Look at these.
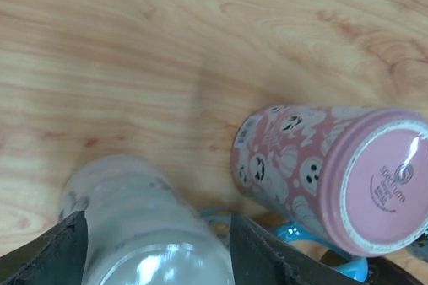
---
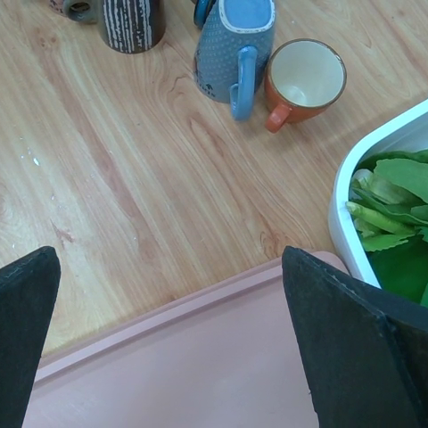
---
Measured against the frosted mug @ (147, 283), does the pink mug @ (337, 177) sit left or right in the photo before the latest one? Right.
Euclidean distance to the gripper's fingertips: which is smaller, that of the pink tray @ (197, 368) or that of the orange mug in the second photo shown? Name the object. The pink tray.
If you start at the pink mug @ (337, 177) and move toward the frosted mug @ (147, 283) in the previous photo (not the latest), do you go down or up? Down.
